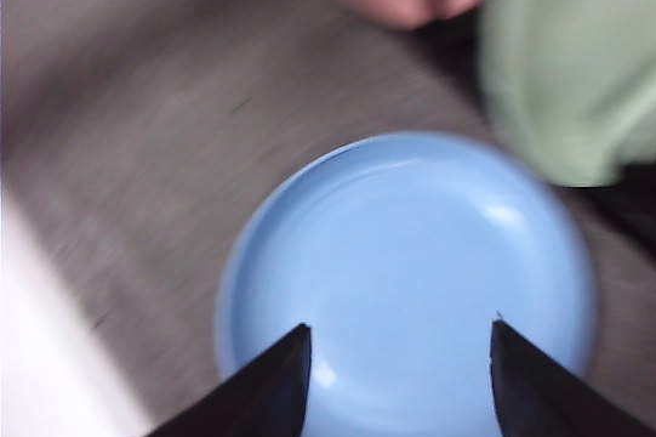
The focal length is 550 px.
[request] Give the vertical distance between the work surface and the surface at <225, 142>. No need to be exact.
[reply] Its height is 0 centimetres.
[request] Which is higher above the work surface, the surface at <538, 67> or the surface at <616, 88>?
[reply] It's the surface at <538, 67>.
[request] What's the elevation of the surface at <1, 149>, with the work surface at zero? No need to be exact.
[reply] Its height is 0 centimetres.
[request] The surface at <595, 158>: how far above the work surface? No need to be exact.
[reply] It's 4 centimetres up.
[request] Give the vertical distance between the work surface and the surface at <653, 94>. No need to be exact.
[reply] It's 4 centimetres up.
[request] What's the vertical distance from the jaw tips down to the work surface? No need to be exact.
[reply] The drop is 20 centimetres.
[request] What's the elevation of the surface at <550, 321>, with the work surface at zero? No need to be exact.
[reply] It's 2 centimetres up.
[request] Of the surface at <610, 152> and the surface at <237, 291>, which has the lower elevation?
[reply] It's the surface at <237, 291>.
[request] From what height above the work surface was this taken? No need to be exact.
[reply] It's 32 centimetres up.
